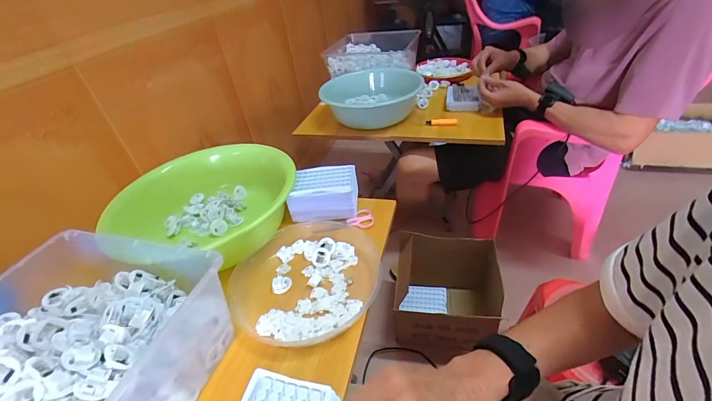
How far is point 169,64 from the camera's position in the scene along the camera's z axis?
3.139 ft

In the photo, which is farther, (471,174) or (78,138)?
(471,174)

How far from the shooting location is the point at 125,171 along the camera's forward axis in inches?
28.47

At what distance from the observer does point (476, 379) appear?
0.30 meters

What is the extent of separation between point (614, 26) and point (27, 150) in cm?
121.9

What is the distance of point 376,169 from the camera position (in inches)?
72.85

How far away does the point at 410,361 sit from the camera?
0.91m

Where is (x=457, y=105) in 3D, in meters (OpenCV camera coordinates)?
(0.295, -0.276, 0.973)

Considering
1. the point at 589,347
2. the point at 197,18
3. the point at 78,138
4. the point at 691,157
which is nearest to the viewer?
the point at 589,347

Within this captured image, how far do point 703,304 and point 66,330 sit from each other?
1.876ft

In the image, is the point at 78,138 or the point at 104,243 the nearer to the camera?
the point at 104,243

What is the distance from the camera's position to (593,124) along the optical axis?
0.76 meters

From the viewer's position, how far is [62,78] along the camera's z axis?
586 millimetres

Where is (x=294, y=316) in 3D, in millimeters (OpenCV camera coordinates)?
(-91, 172, 495)

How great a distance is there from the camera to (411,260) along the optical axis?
100.4cm

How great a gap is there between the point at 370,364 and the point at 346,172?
579 mm

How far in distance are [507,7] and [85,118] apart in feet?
6.16

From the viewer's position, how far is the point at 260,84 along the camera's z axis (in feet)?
4.09

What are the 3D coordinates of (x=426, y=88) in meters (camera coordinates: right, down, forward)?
(0.229, -0.362, 1.084)

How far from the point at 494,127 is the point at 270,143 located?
40.04 inches

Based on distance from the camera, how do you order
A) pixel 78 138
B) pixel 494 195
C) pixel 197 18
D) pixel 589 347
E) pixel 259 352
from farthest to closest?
pixel 494 195 → pixel 197 18 → pixel 78 138 → pixel 259 352 → pixel 589 347

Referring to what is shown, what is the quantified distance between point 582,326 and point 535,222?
2.714 feet

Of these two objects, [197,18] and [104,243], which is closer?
[104,243]
